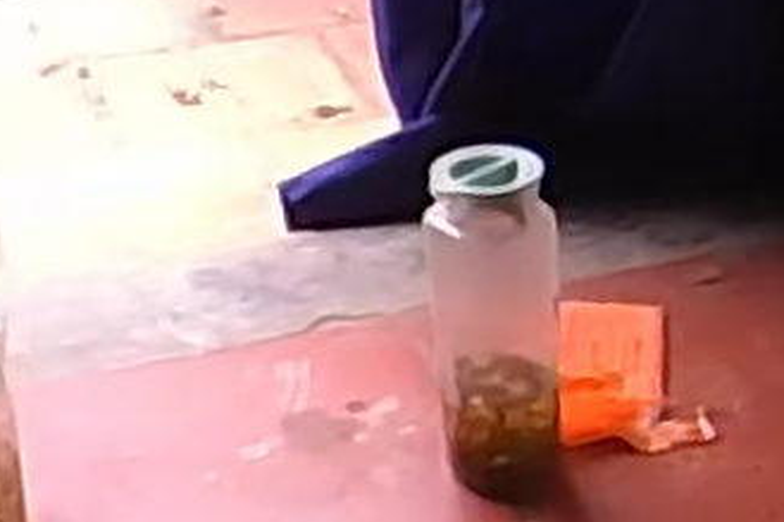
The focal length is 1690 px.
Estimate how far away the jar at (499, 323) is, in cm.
118.4
